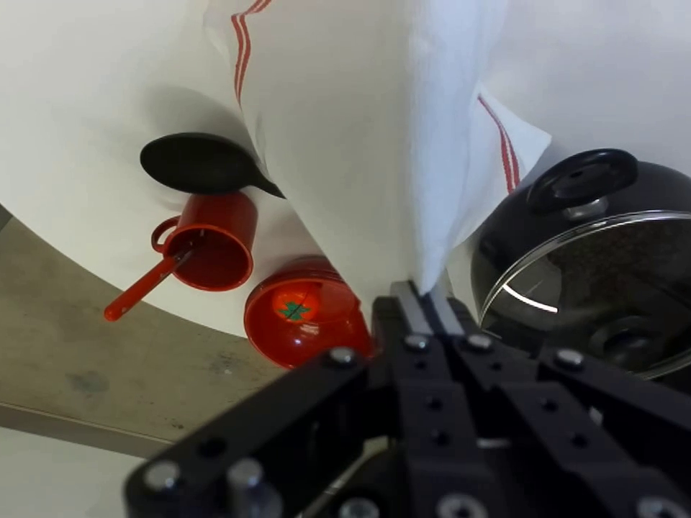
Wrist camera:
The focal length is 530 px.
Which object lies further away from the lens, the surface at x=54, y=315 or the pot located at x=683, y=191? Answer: the surface at x=54, y=315
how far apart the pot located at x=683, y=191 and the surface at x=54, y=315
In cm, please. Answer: 190.6 cm
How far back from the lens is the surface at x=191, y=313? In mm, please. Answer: 682 mm
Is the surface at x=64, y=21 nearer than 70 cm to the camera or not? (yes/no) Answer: yes
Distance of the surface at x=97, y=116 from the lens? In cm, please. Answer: 51.2 cm
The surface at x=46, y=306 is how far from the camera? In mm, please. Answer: 1786 mm
